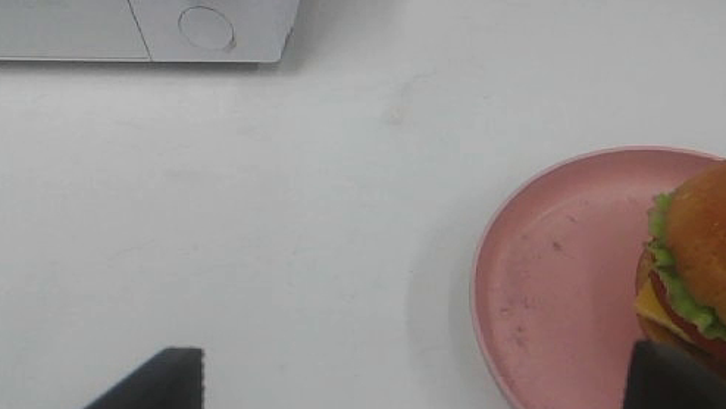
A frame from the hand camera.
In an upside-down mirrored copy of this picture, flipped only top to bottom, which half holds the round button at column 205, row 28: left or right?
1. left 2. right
1. left

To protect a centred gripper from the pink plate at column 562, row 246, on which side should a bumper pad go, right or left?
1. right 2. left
1. right

